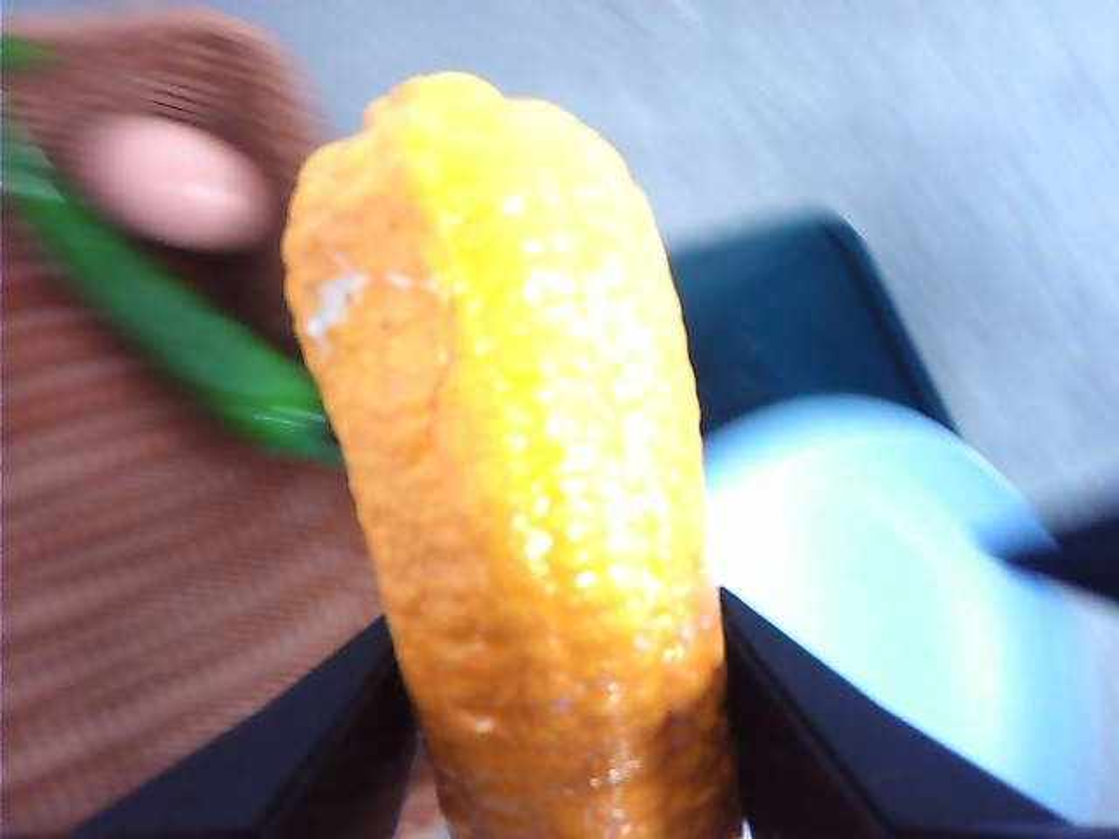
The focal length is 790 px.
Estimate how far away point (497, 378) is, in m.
0.080
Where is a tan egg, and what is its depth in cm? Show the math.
Location: (165, 179)
Edges: (159, 239), (193, 127)
Size in pixels = sqrt((193 - 159)^2 + (239 - 127)^2) = 117 px
Physical size: about 4.3 cm
Distance = focal length * physical size / size in pixels = 790 * 4.3 / 117 = 29.0 cm
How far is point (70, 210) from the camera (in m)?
0.278
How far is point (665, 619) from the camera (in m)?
0.088
